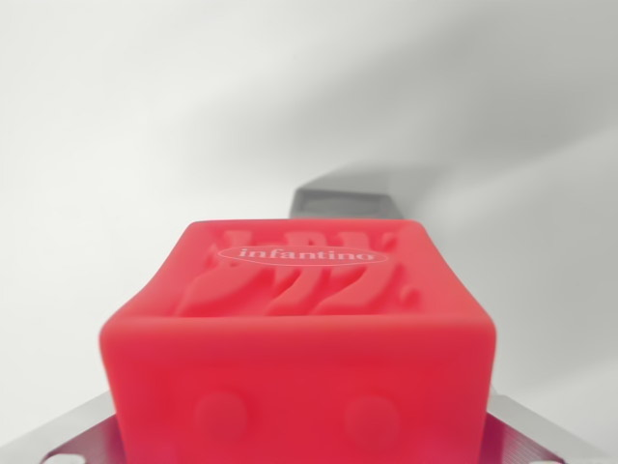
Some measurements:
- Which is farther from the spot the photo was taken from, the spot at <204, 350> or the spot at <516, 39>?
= spot at <516, 39>
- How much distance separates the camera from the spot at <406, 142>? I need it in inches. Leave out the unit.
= 10.5
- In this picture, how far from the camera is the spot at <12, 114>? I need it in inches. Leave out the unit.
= 10.4
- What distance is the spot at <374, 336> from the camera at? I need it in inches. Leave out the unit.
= 2.7
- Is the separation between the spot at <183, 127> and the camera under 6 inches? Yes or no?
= no
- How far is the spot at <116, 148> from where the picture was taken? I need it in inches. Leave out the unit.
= 10.6
